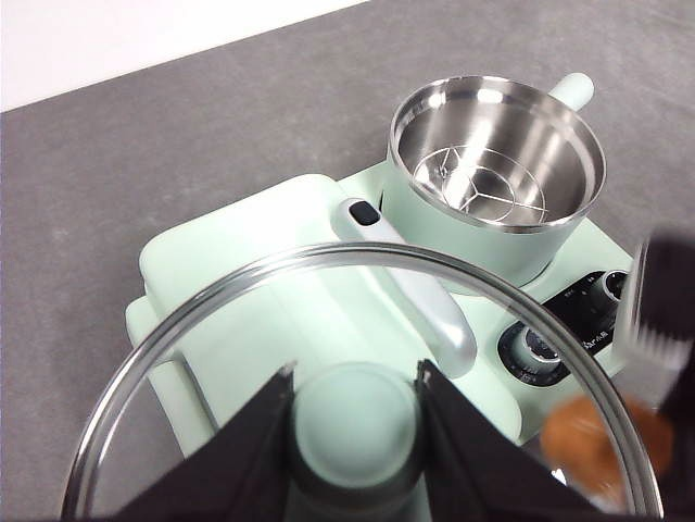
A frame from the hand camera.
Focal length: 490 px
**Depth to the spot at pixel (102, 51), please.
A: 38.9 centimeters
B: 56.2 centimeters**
B

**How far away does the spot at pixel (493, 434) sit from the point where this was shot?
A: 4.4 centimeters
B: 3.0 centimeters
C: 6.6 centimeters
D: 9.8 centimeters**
D

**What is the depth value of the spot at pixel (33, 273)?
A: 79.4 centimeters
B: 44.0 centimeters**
B

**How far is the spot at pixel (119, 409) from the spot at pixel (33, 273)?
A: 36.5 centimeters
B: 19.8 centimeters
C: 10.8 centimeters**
A

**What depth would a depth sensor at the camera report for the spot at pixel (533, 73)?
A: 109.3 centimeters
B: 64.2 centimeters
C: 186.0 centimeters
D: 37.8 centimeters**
B

